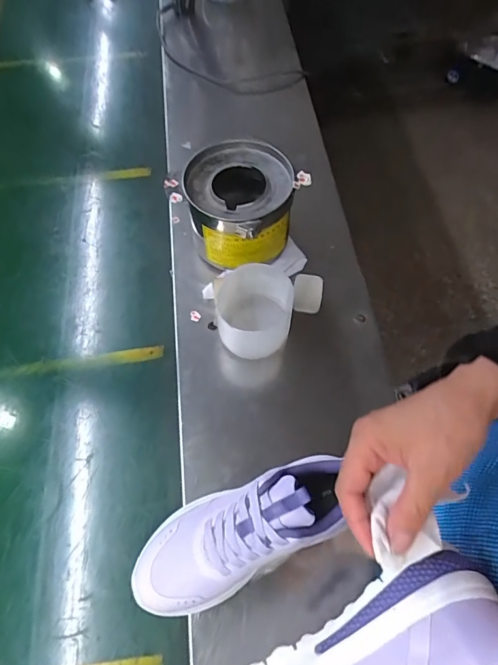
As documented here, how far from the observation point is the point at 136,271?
65.5 centimetres

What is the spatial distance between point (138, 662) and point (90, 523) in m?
0.145

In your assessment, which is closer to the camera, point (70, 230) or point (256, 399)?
point (256, 399)

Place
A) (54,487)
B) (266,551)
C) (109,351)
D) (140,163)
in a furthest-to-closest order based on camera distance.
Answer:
1. (140,163)
2. (109,351)
3. (54,487)
4. (266,551)

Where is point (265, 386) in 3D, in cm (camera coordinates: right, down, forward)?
(2.1, 6.8, 54.9)

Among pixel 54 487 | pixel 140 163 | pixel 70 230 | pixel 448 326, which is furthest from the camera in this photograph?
pixel 448 326

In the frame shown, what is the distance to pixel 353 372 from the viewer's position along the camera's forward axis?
55.3 cm

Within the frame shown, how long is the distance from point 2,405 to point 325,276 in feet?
1.495

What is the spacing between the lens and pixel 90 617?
455 mm

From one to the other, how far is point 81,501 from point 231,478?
17.9cm

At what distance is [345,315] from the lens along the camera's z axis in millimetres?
591

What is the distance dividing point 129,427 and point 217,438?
0.117m

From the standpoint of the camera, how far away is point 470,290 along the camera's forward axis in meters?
1.466

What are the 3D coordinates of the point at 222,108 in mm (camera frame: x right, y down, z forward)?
(-54, -460, 898)

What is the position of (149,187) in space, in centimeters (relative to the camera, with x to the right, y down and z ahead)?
(-16.6, -24.2, 73.0)

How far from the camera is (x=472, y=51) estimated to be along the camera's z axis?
180.6 cm

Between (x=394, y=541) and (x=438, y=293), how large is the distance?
5.109 feet

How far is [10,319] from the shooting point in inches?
24.78

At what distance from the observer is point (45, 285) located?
2.117ft

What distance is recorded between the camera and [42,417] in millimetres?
551

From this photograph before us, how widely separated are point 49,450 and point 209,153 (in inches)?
16.96

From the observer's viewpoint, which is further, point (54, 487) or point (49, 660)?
point (54, 487)

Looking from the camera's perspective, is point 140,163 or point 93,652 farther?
point 140,163
